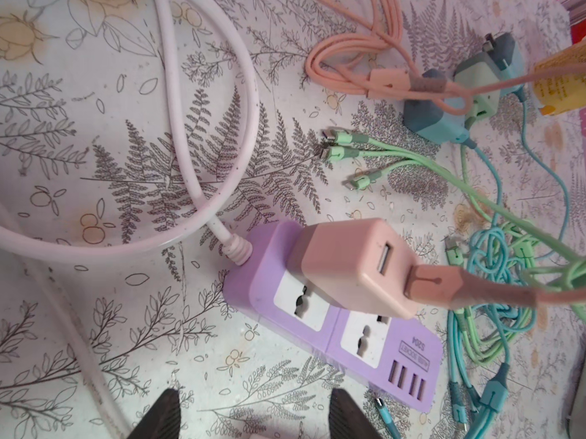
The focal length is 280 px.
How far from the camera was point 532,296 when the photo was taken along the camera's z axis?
0.302 ft

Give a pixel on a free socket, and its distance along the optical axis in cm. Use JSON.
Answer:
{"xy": [301, 302], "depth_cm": 15.2}

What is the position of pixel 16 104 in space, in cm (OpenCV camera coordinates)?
(-11.7, -4.6, 10.9)

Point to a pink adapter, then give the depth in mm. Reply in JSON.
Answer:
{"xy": [354, 266], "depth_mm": 108}

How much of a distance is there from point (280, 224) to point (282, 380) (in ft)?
0.302

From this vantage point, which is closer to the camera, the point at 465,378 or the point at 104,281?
the point at 104,281

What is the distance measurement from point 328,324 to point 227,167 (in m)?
0.101

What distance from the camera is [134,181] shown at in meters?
0.133

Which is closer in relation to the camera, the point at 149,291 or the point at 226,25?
the point at 149,291

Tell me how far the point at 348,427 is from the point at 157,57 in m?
0.173

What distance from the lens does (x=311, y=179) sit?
7.89 inches

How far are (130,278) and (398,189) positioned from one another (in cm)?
21.5

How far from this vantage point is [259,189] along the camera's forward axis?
175 mm

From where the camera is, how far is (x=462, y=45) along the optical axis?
35.0cm

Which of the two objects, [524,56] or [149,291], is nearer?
[149,291]

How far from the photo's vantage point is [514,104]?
41.5cm

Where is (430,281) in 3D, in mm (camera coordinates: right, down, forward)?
(50, 23, 113)

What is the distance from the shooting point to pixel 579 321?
1.558 ft

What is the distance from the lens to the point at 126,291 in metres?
0.124
